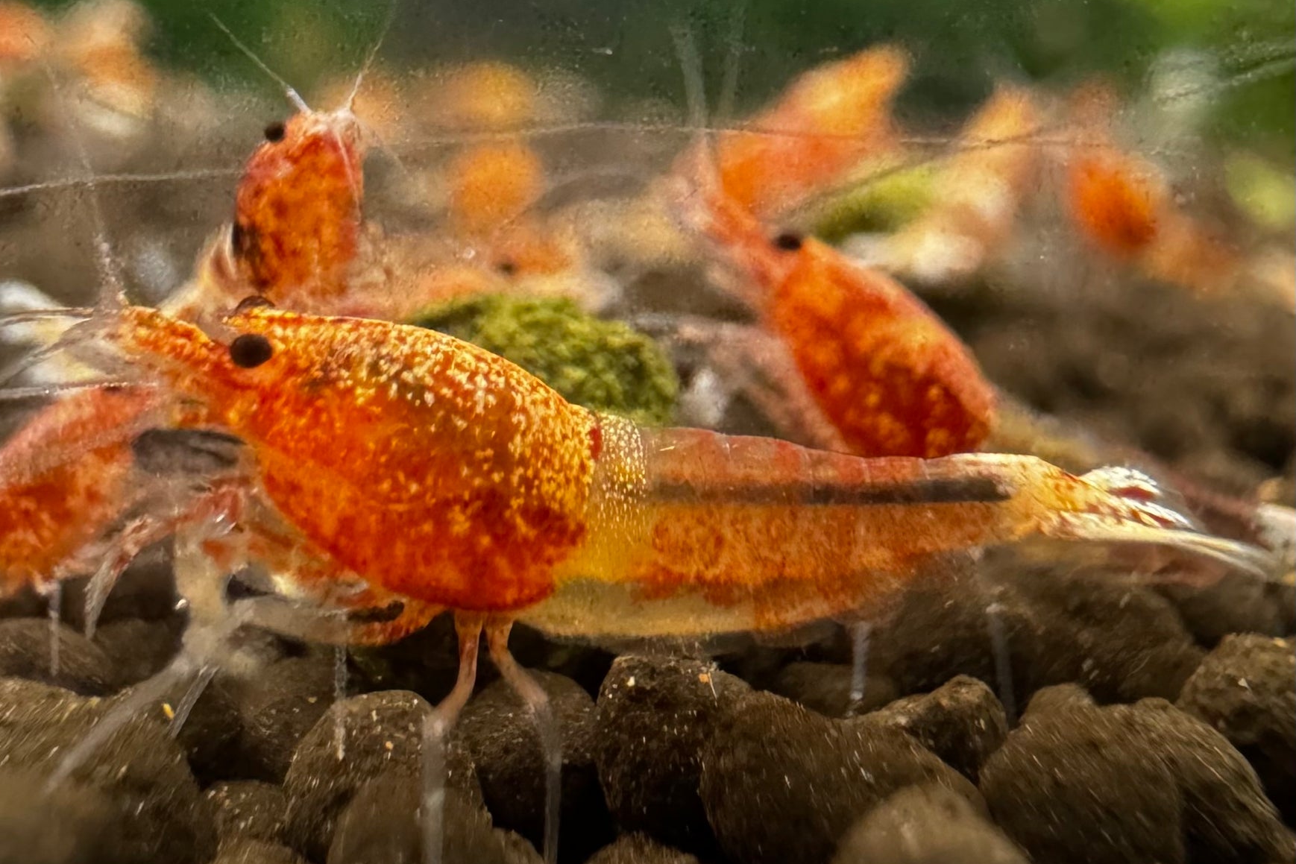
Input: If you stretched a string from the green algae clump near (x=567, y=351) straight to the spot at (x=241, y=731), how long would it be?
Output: 0.012 metres
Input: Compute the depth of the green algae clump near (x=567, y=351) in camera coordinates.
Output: 0.032 metres
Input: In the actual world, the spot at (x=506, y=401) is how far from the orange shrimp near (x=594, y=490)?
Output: 0.003 metres
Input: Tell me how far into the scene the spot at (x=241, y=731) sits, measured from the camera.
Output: 0.027 metres
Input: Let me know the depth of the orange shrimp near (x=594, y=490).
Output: 0.028 metres
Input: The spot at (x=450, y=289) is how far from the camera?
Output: 0.033 metres
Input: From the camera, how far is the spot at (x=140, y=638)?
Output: 0.030 metres
